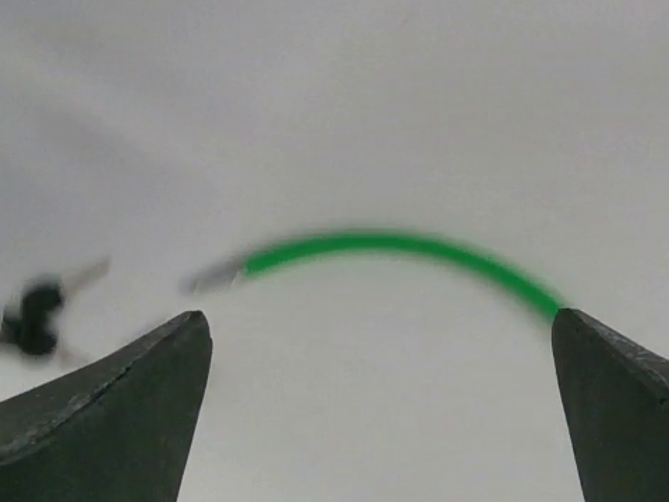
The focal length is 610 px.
Distance of the surface at (524, 417) from camera < 28 in? Answer yes or no. Yes.
Give me the range from the camera to the surface at (461, 47). Measure in inches. Digits only. 13.8
Depth-wise, the surface at (122, 454) or the surface at (289, 422): which comes first? surface at (122, 454)
At what distance from the camera does the surface at (451, 130) appear? Measure in inches. Digits only. 13.5
The surface at (122, 454) to the surface at (461, 47), how far? Measure in inches. Digits only. 12.3
